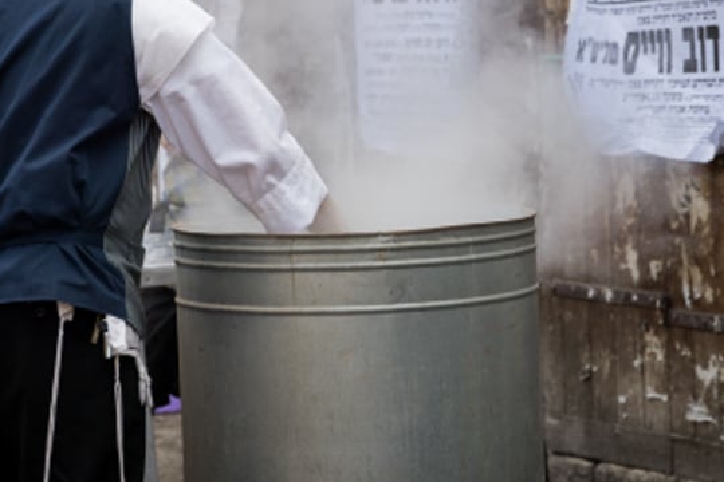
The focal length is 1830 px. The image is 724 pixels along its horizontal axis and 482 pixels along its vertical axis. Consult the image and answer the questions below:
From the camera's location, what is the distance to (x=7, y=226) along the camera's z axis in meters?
3.34

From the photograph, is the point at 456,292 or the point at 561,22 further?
the point at 561,22

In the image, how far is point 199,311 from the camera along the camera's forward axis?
3.67 meters

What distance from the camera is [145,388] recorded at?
347cm

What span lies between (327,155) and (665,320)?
1626 mm

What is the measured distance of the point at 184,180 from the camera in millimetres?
7566

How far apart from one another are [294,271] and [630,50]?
7.27 feet

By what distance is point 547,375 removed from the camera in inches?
235

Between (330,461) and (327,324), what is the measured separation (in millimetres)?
267

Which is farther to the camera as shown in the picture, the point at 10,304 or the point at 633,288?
the point at 633,288

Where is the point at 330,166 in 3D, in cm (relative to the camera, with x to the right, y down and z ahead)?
(-11, -27, 658)

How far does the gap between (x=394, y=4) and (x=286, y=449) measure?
2.99 metres

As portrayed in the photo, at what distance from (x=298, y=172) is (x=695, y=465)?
241 centimetres

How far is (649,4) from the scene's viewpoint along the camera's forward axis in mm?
5353

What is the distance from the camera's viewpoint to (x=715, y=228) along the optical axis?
526cm

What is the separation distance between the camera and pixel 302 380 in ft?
11.6

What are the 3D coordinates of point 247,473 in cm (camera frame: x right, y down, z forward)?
(-23, 46, 361)

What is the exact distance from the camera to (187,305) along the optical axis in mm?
3716

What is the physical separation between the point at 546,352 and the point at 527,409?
7.42ft

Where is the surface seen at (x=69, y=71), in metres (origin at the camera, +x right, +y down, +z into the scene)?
(-0.53, -0.31, 3.31)

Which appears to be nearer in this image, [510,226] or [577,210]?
[510,226]
